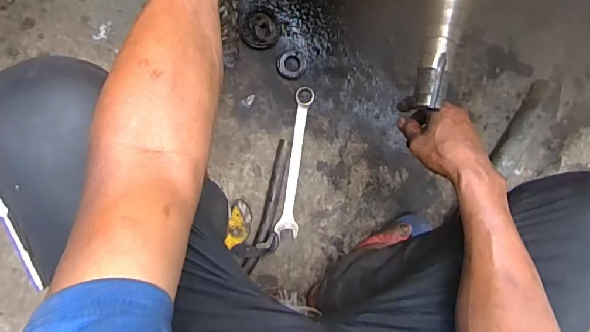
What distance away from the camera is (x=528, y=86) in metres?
0.861

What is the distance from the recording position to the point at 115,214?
263mm

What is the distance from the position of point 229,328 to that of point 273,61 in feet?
1.668

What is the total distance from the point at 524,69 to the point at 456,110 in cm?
44.2

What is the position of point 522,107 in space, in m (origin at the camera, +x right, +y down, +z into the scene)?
(0.441, -0.113, 0.853)

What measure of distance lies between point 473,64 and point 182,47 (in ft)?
2.204

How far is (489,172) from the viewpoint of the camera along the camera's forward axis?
0.478m

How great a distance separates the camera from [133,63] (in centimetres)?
31.9

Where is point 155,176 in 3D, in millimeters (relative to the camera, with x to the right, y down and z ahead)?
(-91, 7, 288)

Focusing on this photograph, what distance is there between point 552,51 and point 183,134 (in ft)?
2.724

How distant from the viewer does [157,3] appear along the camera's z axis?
1.162 feet

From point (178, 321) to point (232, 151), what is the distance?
0.427 meters

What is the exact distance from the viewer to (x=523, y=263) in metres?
0.440

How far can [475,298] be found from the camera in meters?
0.438

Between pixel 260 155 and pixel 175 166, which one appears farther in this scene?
pixel 260 155

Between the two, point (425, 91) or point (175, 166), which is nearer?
point (175, 166)

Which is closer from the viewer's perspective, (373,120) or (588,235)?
(588,235)

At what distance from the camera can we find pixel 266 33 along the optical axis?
749mm

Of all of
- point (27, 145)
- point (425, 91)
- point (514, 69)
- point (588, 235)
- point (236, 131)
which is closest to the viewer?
point (27, 145)

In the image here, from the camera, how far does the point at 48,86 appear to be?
1.029 feet

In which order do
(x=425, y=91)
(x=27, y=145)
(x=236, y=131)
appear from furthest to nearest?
(x=236, y=131)
(x=425, y=91)
(x=27, y=145)

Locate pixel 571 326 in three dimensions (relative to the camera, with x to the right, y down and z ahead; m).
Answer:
(0.278, 0.162, 0.442)

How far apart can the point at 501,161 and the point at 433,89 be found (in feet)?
1.787
